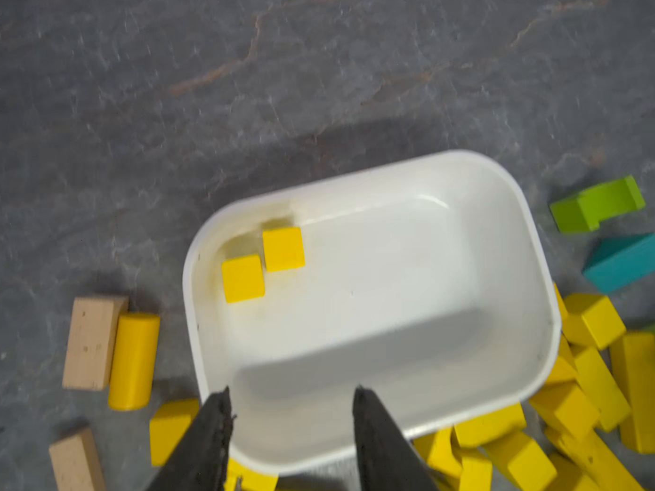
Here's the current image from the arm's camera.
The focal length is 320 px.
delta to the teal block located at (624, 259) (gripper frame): 29 cm to the right; 6 cm down; 17 cm forward
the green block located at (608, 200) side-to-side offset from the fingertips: 29 cm to the right
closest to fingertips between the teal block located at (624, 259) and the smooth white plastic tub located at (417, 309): the smooth white plastic tub
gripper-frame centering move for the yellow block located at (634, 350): 30 cm to the right; 12 cm down
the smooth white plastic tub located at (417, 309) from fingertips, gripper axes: 12 cm to the right; 9 cm down; 15 cm forward
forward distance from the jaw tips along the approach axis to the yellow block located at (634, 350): 14 cm
